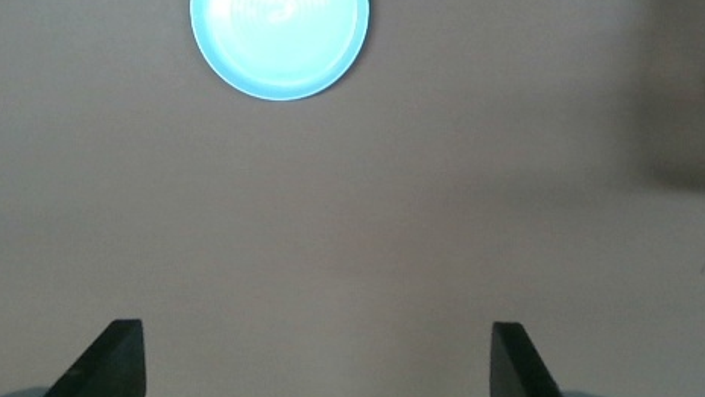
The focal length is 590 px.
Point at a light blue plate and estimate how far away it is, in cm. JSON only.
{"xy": [280, 3], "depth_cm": 61.2}
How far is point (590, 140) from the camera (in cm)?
61.8
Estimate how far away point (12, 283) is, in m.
0.694
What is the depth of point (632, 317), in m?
0.645
